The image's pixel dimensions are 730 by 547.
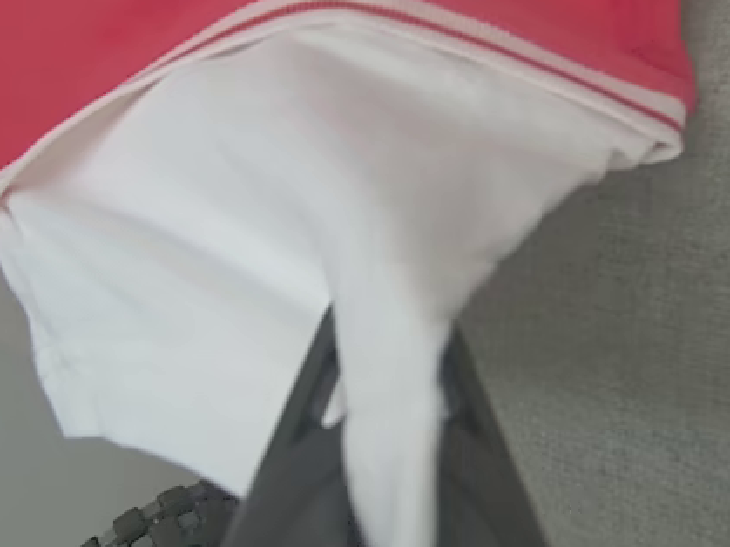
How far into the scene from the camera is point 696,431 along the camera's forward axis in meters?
0.15

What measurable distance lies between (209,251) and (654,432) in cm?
8.4

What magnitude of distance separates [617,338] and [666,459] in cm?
2.2

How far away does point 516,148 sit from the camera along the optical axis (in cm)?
12.4

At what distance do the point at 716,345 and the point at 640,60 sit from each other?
0.165 feet

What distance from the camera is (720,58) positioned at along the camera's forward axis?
144mm

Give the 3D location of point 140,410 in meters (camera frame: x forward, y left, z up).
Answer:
(0.146, 0.037, -0.022)

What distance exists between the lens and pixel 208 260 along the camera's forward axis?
5.38 inches

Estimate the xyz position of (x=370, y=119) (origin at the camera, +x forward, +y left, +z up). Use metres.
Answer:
(0.120, -0.001, 0.022)

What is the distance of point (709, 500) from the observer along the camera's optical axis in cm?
15.1

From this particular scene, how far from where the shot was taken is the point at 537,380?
172 mm

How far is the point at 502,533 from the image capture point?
0.07 m

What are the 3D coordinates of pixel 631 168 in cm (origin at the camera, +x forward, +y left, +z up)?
(15.6, -4.8, 1.9)

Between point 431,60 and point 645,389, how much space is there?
7.2cm

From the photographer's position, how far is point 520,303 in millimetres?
174

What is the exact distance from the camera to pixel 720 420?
0.489ft
